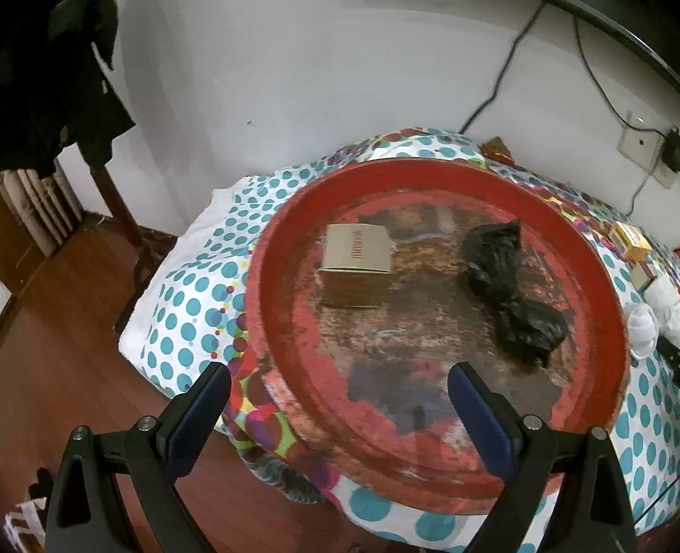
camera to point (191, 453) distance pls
2.5 inches
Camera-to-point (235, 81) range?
18.1 inches
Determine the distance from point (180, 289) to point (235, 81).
18.1 inches
